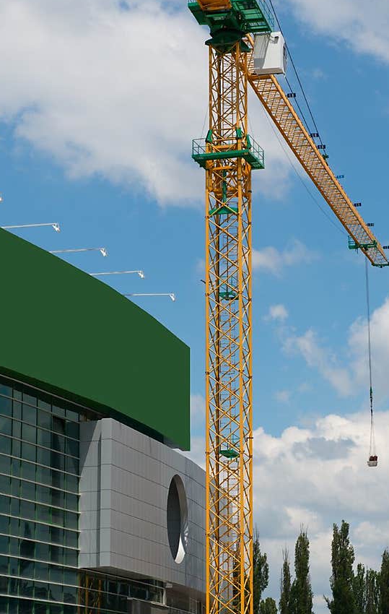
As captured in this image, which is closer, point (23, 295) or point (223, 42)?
point (23, 295)

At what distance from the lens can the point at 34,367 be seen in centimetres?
5585

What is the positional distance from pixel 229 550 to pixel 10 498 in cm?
1764

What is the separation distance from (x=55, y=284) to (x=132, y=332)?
9616mm

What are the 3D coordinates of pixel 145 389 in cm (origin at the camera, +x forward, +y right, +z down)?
(6849, -286, 482)

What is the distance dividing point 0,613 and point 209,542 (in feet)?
57.4

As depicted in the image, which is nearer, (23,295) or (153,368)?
(23,295)

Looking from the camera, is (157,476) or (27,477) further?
(157,476)

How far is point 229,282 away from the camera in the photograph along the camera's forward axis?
226 ft

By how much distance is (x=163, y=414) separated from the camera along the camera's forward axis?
71.5 meters

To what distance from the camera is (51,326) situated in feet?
191

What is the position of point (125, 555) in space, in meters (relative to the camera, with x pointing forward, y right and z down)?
(61.49, -3.61, 13.04)

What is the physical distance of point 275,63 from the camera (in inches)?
2751

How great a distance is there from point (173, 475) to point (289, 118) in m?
23.9

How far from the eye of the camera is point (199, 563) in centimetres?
7574

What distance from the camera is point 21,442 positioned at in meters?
55.8

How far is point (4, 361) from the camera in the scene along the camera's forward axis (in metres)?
53.4

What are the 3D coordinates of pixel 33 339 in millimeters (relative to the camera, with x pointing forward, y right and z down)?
(56278, -7673, 1574)

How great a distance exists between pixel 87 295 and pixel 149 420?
10.2 metres

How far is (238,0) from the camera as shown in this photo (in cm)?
6833

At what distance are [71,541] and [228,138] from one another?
1005 inches
